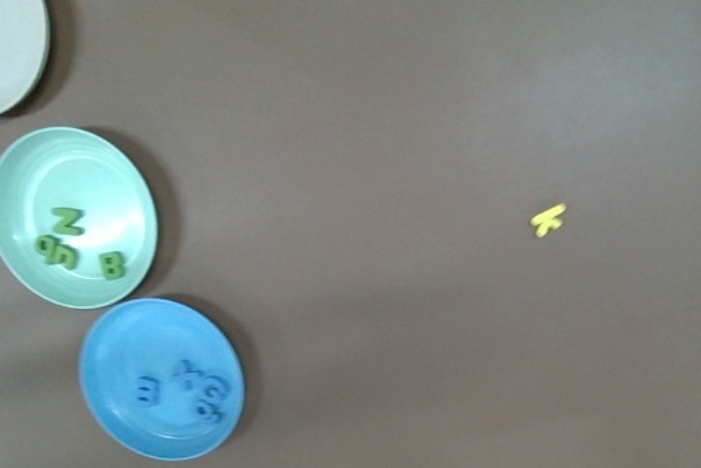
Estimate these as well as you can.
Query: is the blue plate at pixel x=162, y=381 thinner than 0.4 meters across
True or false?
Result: True
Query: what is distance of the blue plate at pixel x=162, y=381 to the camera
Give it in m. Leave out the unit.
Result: 0.623
